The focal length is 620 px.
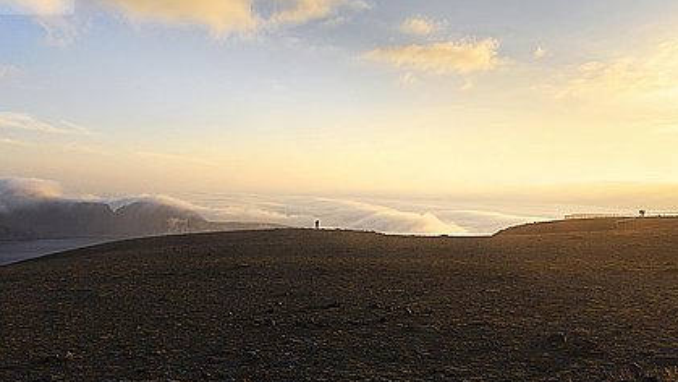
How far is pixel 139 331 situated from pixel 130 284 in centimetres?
1254

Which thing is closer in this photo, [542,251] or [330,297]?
[330,297]

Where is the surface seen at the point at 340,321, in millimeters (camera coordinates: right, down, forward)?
(41, 4452, 21427)

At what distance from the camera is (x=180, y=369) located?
617 inches

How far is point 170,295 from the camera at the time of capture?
93.0 feet

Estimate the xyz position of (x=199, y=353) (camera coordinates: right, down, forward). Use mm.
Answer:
(-3902, 4550, 17415)

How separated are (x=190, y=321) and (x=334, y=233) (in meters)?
45.4

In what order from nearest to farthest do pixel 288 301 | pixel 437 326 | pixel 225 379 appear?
1. pixel 225 379
2. pixel 437 326
3. pixel 288 301

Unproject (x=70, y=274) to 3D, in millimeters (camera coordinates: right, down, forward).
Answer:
(-16375, 5089, 37454)

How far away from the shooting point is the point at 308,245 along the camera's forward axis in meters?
52.8

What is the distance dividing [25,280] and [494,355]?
28.9m

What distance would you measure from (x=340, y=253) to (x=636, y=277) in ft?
67.8

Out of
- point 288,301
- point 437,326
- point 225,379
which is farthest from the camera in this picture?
point 288,301

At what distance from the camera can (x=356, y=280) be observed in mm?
31790

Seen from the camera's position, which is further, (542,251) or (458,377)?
(542,251)

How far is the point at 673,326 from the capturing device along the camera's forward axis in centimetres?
2079

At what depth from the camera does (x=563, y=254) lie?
150ft

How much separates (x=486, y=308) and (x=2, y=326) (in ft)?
58.0

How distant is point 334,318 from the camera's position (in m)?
22.0

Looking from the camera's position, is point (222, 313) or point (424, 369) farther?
point (222, 313)

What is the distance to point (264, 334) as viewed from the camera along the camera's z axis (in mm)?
19789

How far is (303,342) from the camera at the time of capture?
18.4 metres

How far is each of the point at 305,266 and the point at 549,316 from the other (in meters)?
18.0
